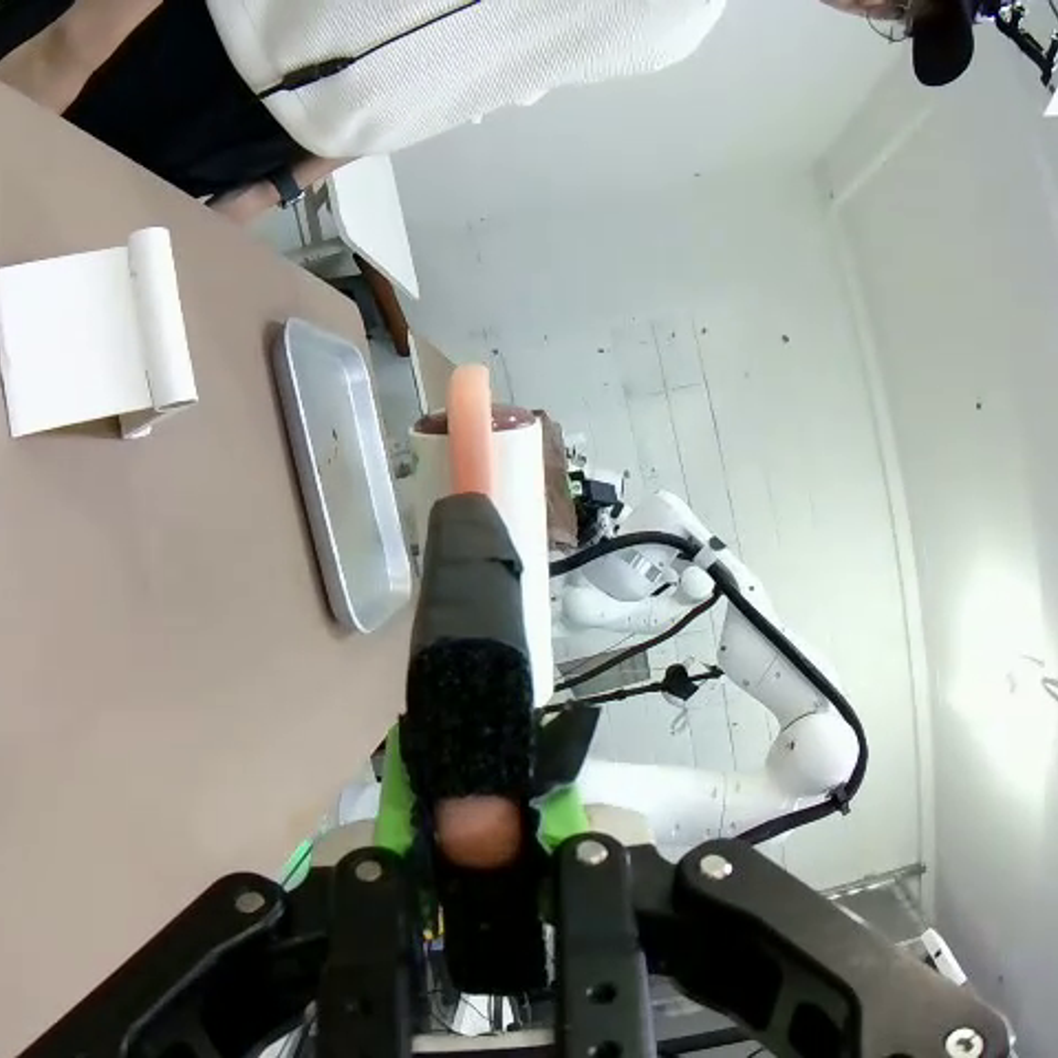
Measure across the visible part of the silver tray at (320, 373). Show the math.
Actual size ~ 37.7 cm
Opposite edges: (310, 325), (379, 625)
Size in pixels = sqrt((379 - 310)**2 + (625 - 325)**2) = 308 px
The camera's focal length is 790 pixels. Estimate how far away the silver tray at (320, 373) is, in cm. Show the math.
Depth = focal length * actual size / size in pixels = 790 * 37.7 / 308 = 96.7 cm
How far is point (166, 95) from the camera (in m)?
0.59
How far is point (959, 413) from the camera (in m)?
3.16
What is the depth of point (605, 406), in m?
4.21
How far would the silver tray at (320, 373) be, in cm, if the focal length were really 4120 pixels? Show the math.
Depth = focal length * actual size / size in pixels = 4120 * 37.7 / 308 = 504.3 cm
